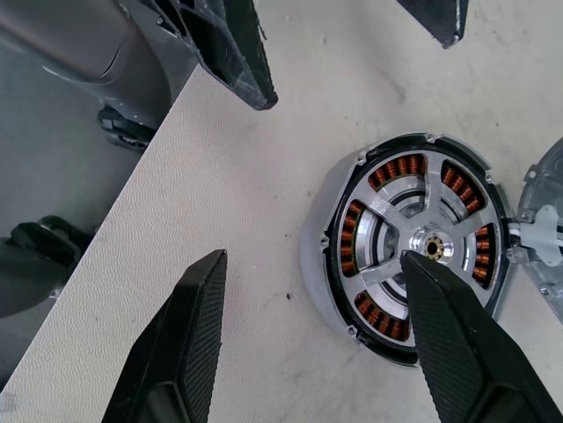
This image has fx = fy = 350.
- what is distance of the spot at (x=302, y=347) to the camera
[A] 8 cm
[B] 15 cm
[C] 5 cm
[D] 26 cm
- [B] 15 cm
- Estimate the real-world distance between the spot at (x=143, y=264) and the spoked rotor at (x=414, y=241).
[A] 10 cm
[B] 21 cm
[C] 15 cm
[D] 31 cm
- [A] 10 cm
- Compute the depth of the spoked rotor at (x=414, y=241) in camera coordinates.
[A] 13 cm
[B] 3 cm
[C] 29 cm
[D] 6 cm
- [A] 13 cm
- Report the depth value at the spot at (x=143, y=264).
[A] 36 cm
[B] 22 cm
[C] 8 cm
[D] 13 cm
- [D] 13 cm
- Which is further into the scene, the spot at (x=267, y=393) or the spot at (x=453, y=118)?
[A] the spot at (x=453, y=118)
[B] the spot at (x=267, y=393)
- [A] the spot at (x=453, y=118)
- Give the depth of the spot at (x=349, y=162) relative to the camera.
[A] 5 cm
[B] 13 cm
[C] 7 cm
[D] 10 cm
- [B] 13 cm
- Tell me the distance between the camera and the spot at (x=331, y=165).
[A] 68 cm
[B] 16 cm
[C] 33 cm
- [B] 16 cm
